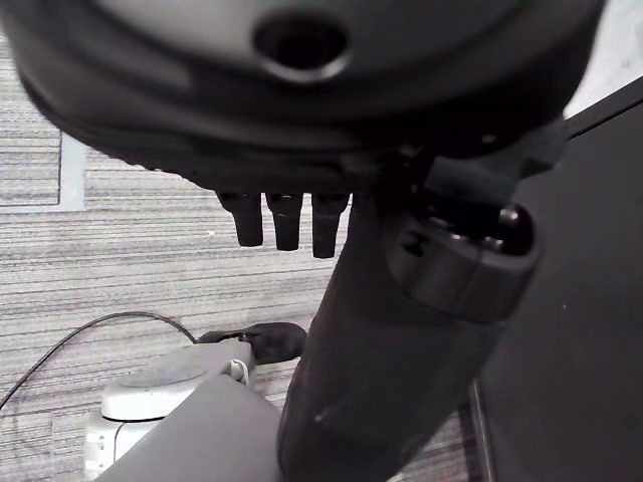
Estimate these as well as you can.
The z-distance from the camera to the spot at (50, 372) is 18.2 in.
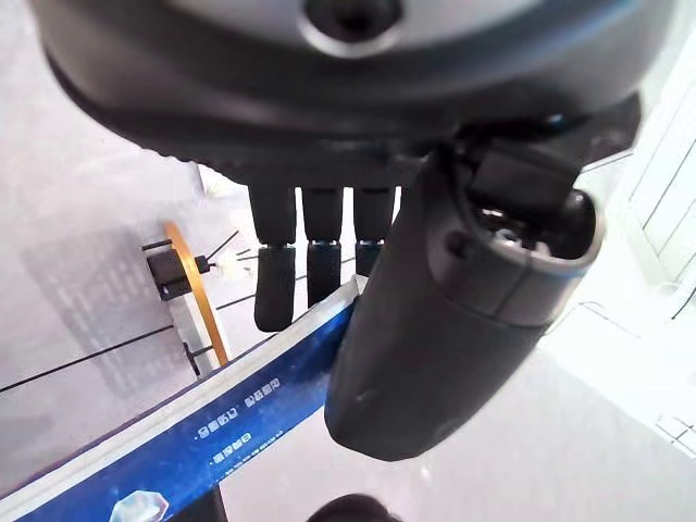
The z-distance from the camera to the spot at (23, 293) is 15.7 in.
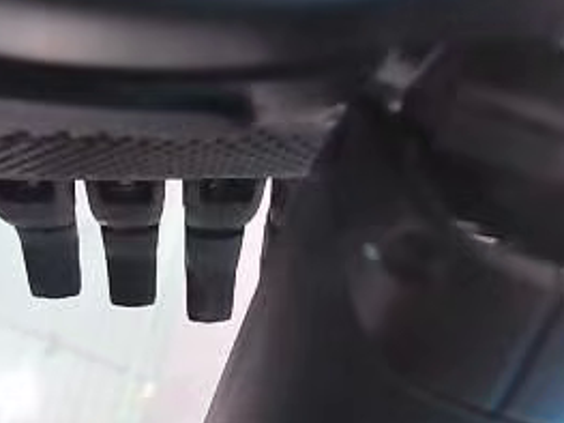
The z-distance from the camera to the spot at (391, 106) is 2.1 in.
